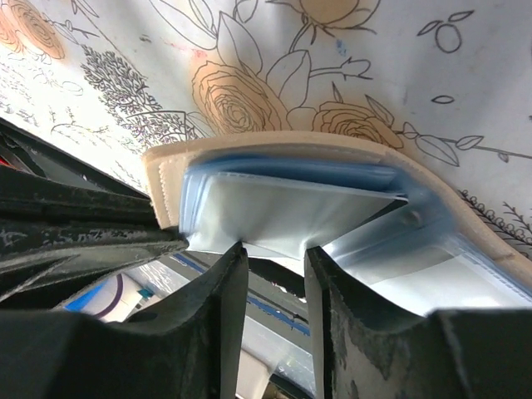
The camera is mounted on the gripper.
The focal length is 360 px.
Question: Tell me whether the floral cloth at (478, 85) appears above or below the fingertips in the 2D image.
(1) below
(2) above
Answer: 2

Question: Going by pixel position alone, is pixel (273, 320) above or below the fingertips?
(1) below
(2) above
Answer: 1

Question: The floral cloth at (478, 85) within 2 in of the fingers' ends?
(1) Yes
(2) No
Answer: 2

